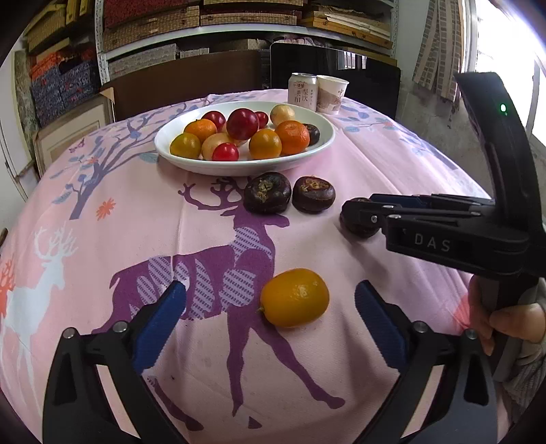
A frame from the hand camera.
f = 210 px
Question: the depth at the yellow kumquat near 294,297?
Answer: About 11.1 centimeters

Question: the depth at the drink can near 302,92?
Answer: About 36.6 centimeters

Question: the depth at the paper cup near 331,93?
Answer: About 37.2 centimeters

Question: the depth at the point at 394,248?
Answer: About 9.8 centimeters

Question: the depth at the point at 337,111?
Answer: About 41.4 centimeters

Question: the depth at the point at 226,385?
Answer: About 9.6 centimeters

